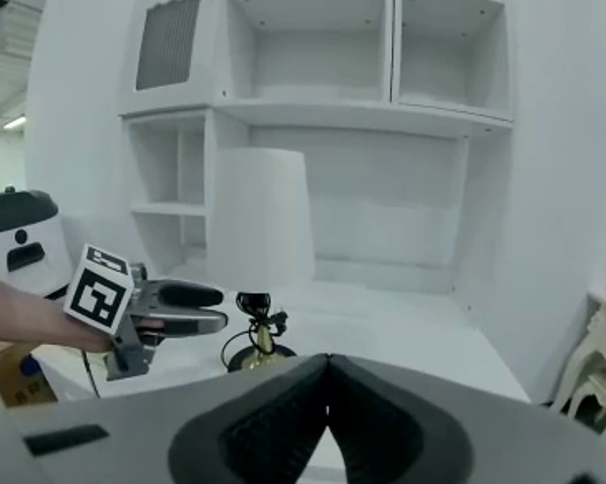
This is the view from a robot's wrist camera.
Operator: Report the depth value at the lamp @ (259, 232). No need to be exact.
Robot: roughly 30 centimeters
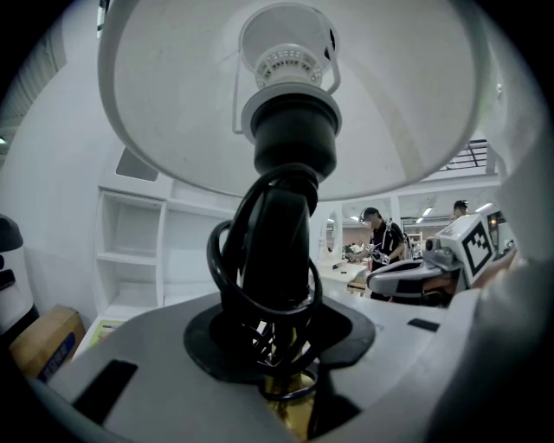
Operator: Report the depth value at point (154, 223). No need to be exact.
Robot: roughly 55 centimeters
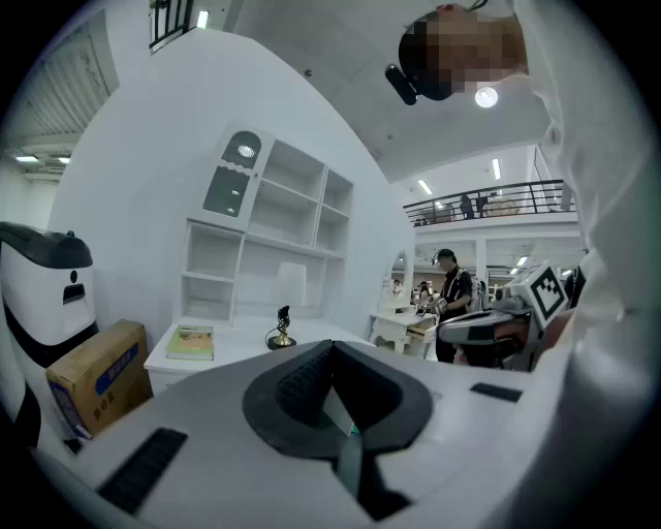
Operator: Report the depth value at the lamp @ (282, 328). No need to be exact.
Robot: roughly 65 centimeters
